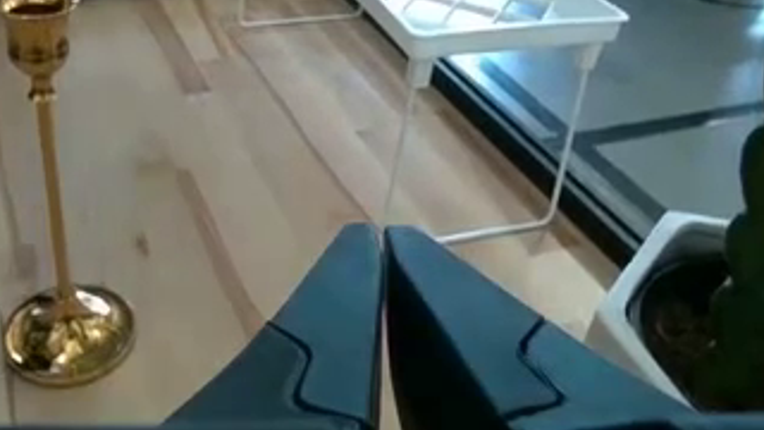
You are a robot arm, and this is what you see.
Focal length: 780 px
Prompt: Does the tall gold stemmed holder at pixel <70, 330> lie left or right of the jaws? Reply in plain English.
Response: To line up with the tall gold stemmed holder at pixel <70, 330>, the gripper must shift left.

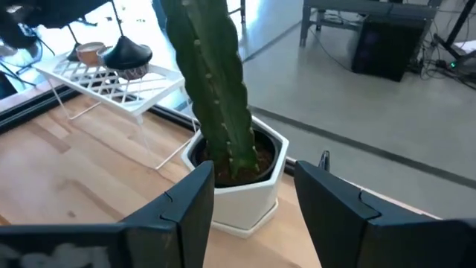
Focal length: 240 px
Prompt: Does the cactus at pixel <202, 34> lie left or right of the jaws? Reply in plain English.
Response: To line up with the cactus at pixel <202, 34>, the gripper must shift left.

